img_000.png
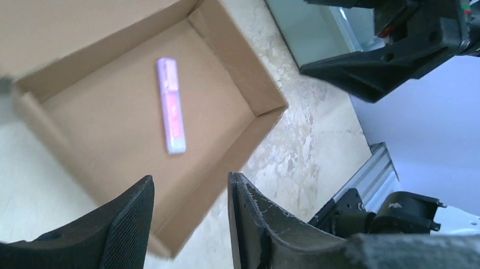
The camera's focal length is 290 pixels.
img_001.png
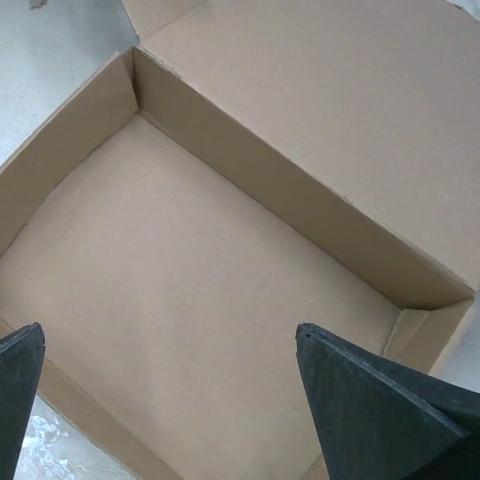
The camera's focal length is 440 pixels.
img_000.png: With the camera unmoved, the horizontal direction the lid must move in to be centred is right.
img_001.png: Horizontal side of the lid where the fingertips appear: left
